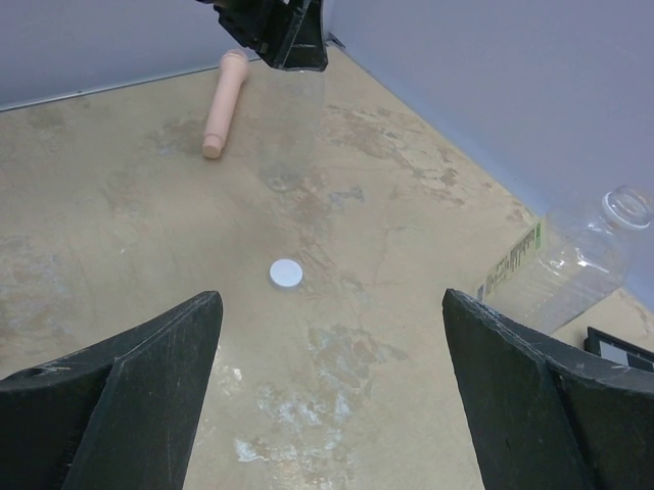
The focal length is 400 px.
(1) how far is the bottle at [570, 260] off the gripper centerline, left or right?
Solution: Maybe 21.4 centimeters right.
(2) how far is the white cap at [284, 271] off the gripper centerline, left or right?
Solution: Maybe 5.8 centimeters left.
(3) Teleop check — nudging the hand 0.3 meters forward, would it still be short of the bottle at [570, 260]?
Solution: nope
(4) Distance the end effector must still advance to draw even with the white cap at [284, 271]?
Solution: Still 20.3 centimeters.
